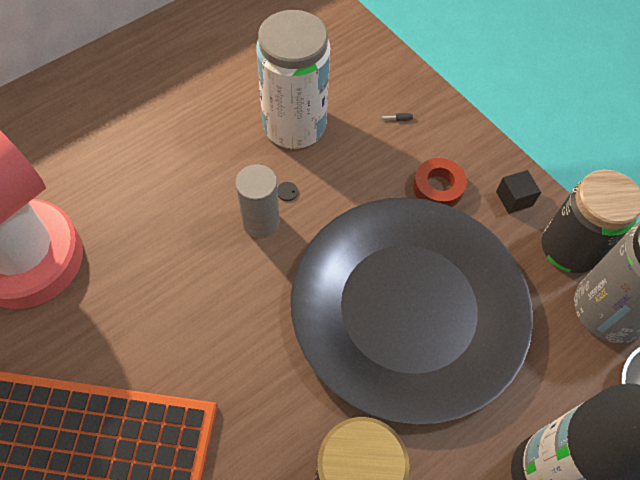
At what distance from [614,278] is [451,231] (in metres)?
0.181

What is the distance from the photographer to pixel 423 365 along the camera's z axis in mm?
668

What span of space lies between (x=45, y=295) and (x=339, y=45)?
485 mm

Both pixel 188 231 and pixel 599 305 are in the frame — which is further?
pixel 188 231

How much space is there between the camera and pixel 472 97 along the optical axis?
5.723ft

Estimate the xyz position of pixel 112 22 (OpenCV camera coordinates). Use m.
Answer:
(-0.274, -0.287, 0.863)

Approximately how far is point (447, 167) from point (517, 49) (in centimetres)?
122.4

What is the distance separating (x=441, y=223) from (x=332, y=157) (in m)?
0.156

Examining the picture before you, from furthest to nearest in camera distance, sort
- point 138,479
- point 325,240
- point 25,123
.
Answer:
point 25,123, point 325,240, point 138,479

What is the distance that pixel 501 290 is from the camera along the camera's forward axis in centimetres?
70.0

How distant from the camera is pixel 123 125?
80.3cm

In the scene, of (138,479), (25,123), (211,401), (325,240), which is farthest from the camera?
(25,123)

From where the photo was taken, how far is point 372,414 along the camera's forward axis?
2.063 ft

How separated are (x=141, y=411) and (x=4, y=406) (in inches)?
5.18

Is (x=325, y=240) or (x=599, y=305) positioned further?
(x=325, y=240)

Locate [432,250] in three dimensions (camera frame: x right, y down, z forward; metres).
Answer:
(0.126, 0.012, 0.729)

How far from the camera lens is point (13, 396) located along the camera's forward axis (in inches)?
24.80

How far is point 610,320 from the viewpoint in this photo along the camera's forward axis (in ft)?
2.130

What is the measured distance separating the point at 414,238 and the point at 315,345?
0.170 metres

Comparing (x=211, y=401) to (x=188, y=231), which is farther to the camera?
(x=188, y=231)

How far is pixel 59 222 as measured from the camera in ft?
2.292

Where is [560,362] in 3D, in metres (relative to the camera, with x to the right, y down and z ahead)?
(0.249, 0.127, 0.677)

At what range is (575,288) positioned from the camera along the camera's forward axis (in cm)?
71.6
